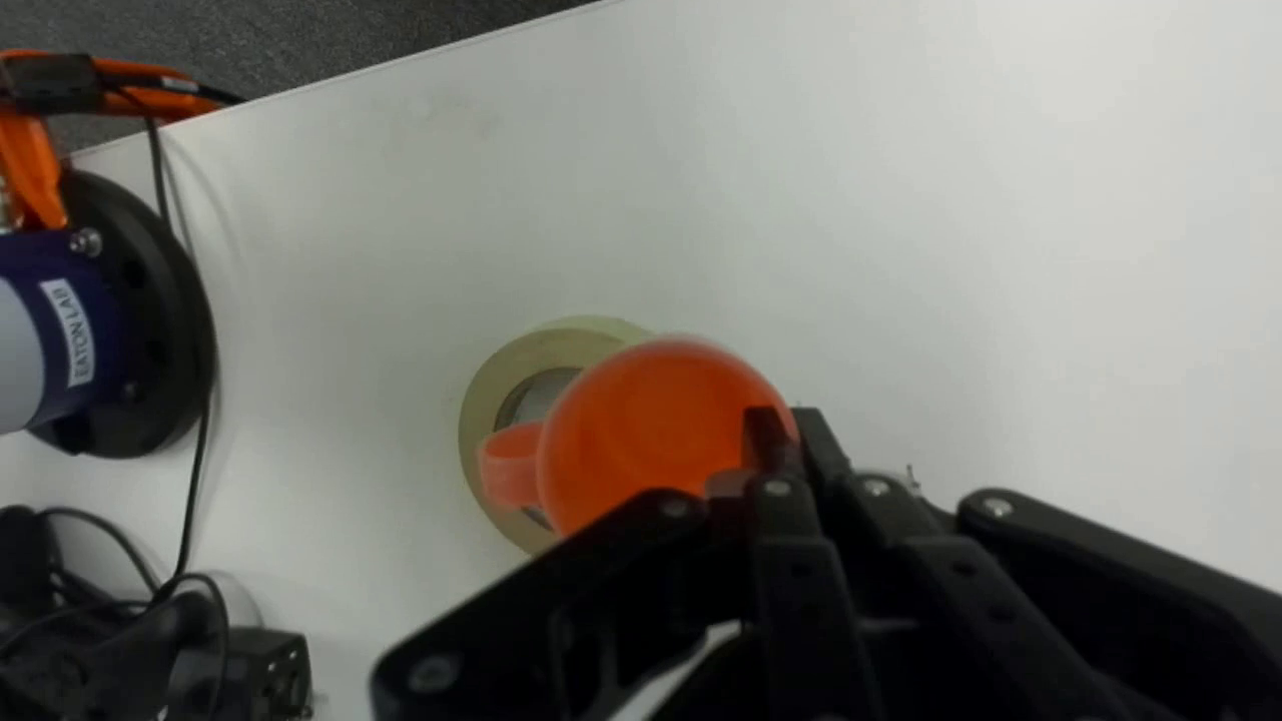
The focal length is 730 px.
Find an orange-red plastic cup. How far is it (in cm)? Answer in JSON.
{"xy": [638, 432], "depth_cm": 18.7}
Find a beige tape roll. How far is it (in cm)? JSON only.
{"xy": [572, 341], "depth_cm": 30.2}
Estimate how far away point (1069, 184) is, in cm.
26.2
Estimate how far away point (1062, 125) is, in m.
0.258
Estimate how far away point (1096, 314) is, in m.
0.271
